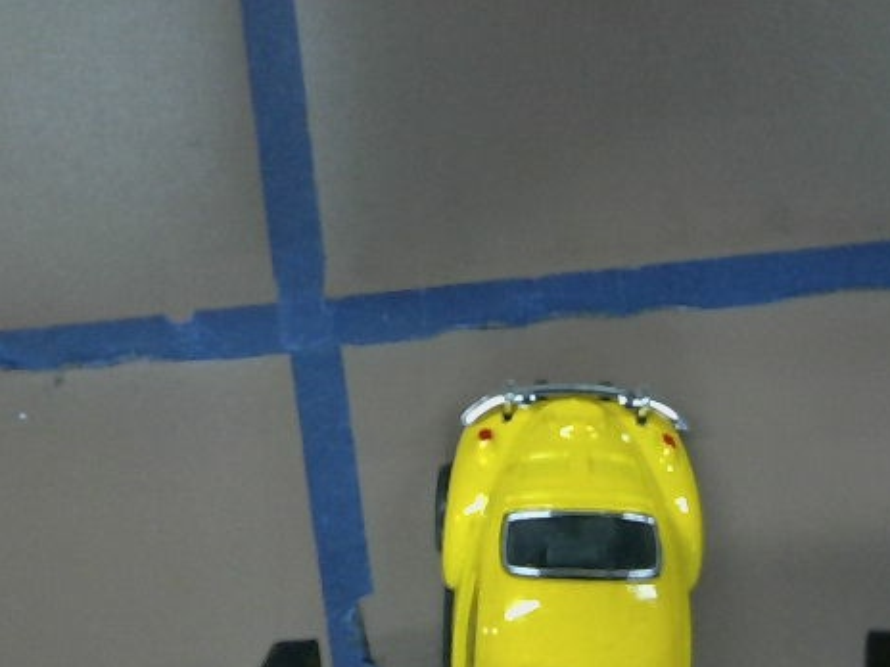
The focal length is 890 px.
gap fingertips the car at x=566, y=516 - 33 mm
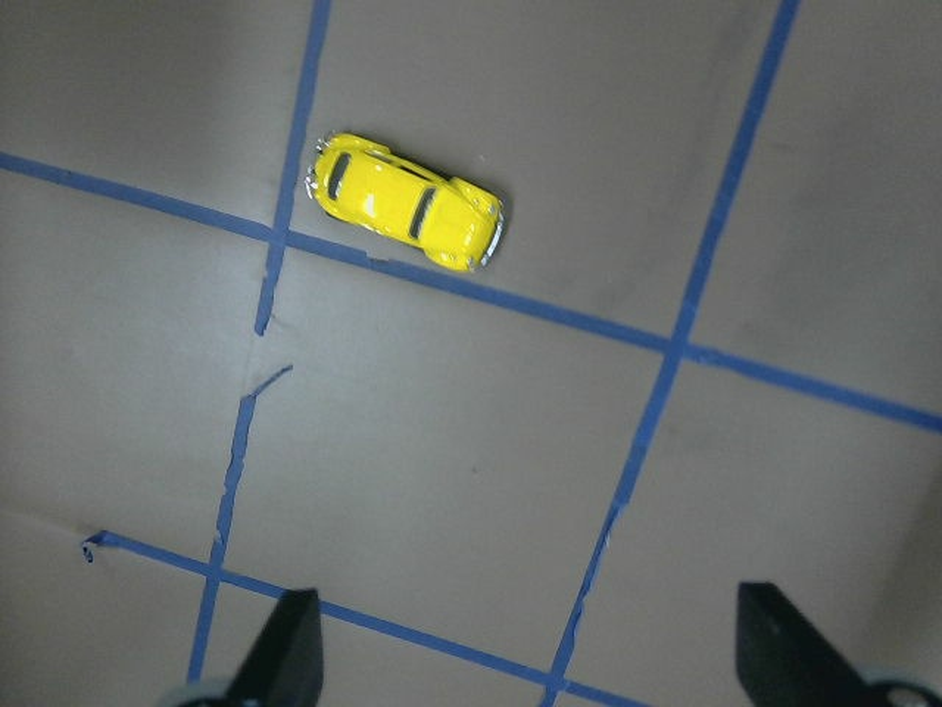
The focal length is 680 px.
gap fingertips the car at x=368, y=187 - 266 mm
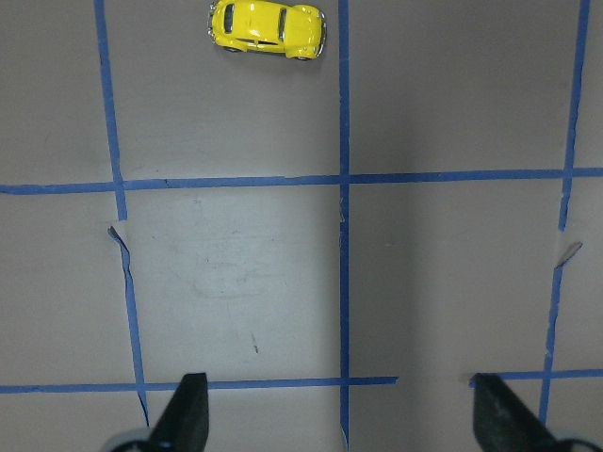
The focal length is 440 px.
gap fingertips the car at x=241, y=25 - 361 mm
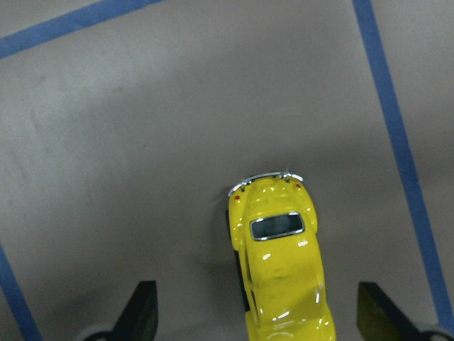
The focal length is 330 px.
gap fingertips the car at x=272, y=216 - 37 mm
